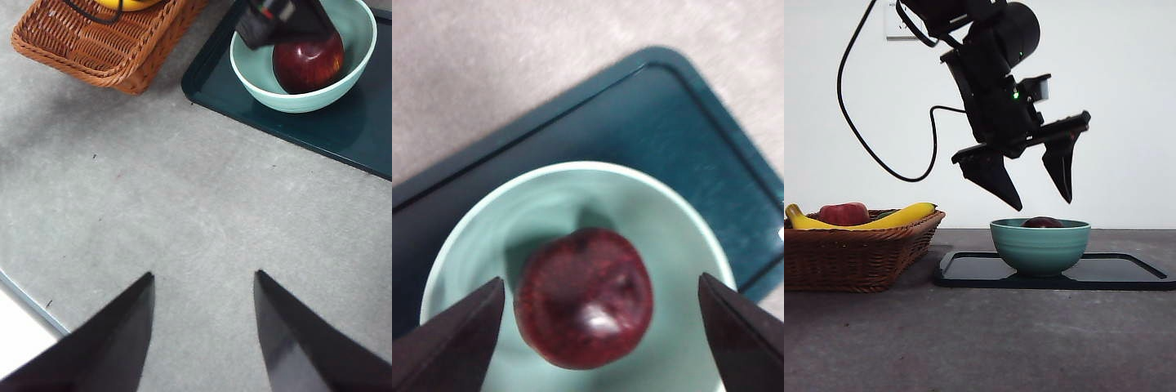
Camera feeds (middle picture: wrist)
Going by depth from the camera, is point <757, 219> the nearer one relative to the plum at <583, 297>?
Nope
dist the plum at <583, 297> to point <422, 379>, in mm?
78 millimeters
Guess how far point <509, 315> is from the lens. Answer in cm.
19.4 centimeters
